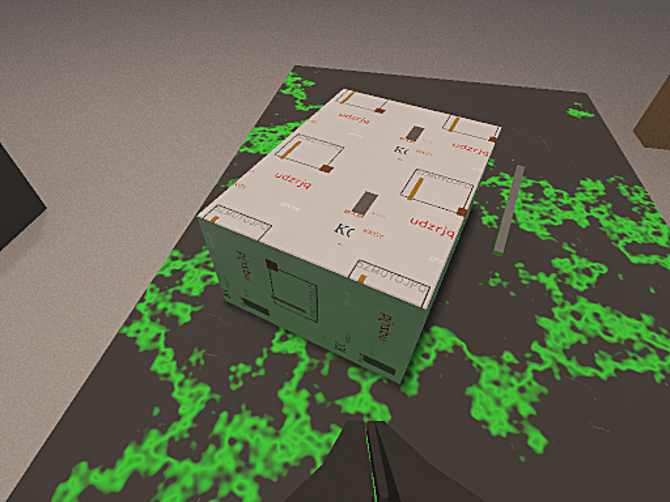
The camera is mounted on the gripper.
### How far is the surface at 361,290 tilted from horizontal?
89°.

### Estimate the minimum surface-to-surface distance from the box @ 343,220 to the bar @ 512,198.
34 mm.

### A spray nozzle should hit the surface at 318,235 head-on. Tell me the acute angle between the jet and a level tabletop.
90°.

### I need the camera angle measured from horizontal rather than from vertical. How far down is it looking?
47°.

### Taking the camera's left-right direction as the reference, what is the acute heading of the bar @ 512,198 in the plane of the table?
64°.

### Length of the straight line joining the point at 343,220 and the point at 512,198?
261 mm.

